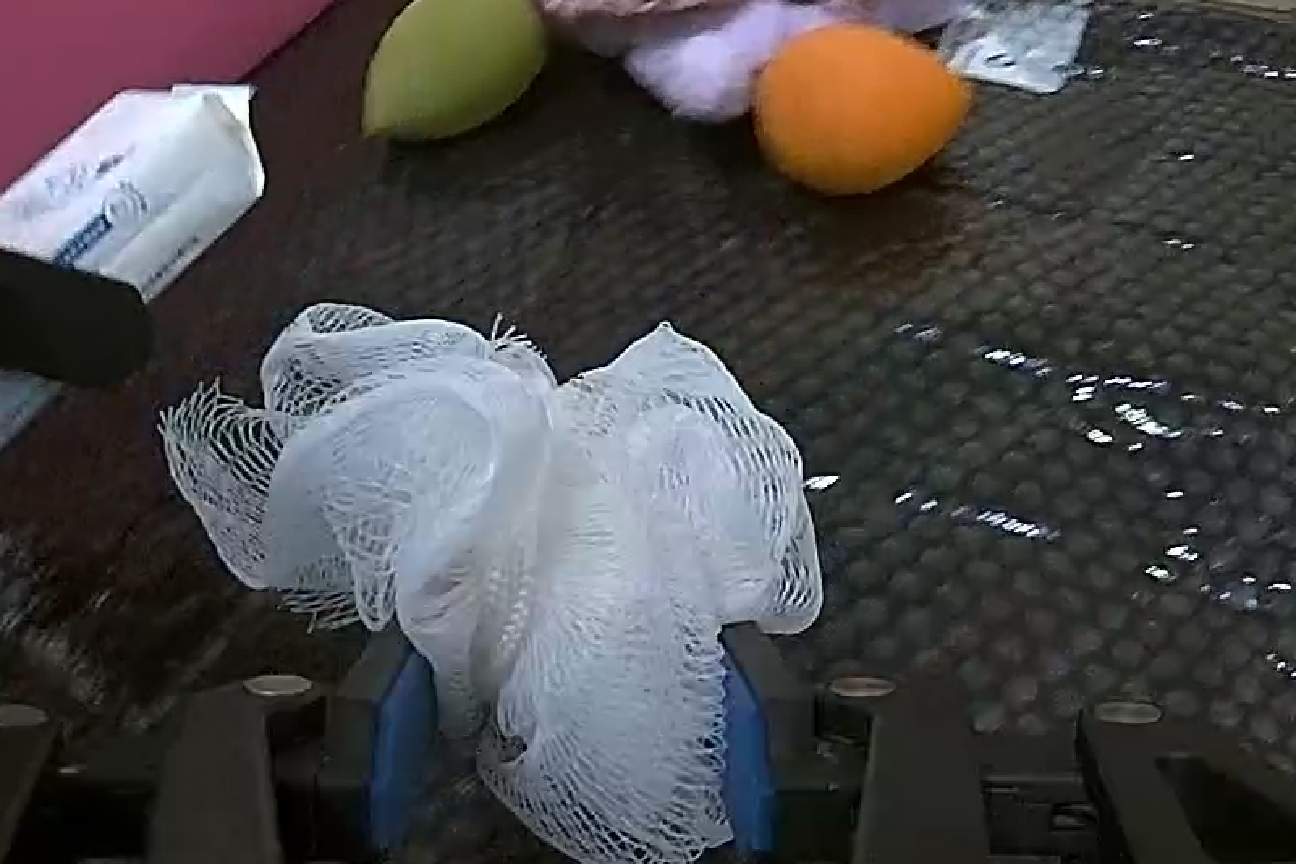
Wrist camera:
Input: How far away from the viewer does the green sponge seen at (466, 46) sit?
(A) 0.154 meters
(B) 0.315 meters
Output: B
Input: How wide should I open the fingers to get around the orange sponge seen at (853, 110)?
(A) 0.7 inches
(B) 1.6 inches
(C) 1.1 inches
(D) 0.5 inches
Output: B
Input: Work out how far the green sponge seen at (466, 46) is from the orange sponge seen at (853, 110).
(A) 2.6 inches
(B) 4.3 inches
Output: B
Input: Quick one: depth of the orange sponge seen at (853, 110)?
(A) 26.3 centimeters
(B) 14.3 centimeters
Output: A
